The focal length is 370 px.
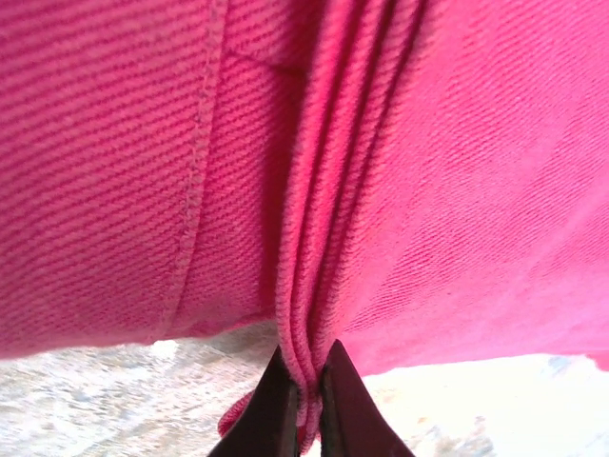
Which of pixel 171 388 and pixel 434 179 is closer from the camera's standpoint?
pixel 434 179

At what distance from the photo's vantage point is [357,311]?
99 mm

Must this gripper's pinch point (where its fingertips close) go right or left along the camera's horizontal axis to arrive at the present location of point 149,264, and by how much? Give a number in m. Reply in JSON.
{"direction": "left", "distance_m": 0.030}

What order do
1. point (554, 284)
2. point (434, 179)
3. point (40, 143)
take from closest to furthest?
point (40, 143), point (434, 179), point (554, 284)

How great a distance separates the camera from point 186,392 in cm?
12.3

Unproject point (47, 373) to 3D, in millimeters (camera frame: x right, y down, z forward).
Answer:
(-68, 37, 97)

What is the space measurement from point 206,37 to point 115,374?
0.317 ft

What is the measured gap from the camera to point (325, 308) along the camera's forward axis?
0.257 feet

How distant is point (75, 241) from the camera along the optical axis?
0.062 meters

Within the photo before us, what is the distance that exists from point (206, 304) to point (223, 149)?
0.114 feet

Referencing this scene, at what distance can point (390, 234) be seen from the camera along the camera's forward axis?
0.082 m

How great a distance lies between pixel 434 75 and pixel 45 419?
5.22 inches

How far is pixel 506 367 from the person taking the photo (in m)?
0.223

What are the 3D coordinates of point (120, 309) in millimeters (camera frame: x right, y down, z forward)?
(-36, 15, 74)

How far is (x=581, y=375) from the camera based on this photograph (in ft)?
0.971

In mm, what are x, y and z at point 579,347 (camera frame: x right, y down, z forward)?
(147, 61, 197)

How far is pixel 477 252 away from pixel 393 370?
0.088 m

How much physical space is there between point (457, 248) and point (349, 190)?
0.157 ft

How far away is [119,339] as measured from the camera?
0.266ft

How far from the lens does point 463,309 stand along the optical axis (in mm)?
128

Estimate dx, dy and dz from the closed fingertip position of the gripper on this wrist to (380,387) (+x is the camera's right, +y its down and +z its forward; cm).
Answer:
(3.4, 3.9, 7.8)

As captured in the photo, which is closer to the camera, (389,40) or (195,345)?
(389,40)

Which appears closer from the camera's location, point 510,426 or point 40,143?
point 40,143

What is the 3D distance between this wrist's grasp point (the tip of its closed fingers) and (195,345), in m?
0.038

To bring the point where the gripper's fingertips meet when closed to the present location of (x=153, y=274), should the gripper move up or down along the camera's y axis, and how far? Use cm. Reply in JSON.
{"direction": "up", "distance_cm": 2.5}

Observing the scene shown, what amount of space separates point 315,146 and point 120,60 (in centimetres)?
3.2

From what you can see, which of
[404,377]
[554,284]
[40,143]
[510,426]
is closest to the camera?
[40,143]
